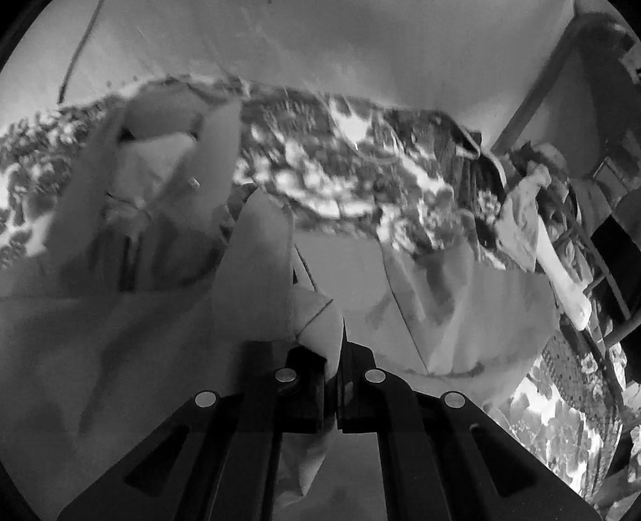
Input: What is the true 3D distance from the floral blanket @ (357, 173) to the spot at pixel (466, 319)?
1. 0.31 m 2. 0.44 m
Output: 1.
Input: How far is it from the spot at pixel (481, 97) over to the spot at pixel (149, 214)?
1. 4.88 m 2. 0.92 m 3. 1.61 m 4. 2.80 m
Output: 2.
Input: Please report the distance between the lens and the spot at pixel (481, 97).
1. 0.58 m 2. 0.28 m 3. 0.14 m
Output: 1.
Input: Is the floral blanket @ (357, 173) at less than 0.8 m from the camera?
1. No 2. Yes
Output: 2.
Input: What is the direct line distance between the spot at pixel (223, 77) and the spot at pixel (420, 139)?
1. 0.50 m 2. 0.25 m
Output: 1.
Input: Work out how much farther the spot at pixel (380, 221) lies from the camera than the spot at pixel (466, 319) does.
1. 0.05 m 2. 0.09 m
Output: 2.
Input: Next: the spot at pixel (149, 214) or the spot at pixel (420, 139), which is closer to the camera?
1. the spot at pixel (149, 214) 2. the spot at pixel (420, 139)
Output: 1.
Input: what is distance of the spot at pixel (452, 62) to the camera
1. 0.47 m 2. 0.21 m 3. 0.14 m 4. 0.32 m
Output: 1.
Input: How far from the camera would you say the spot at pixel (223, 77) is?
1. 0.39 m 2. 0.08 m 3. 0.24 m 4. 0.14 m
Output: 1.
